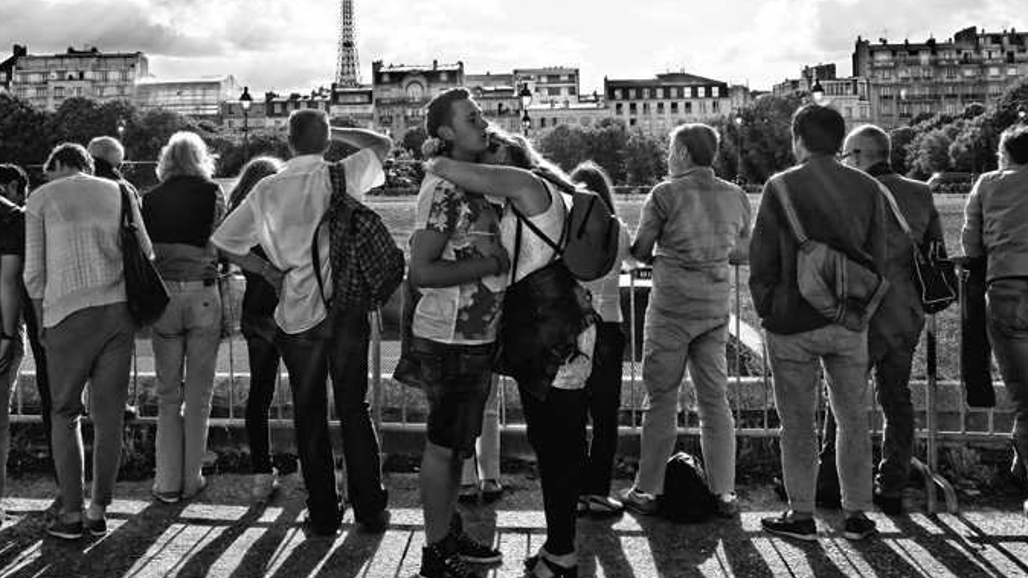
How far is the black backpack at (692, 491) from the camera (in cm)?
504.3
